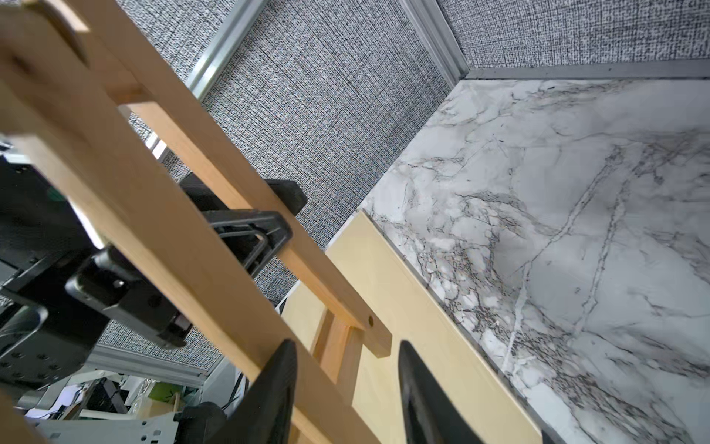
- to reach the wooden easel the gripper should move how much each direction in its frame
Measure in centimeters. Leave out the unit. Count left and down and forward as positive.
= +8.0, -9.2, +2.1
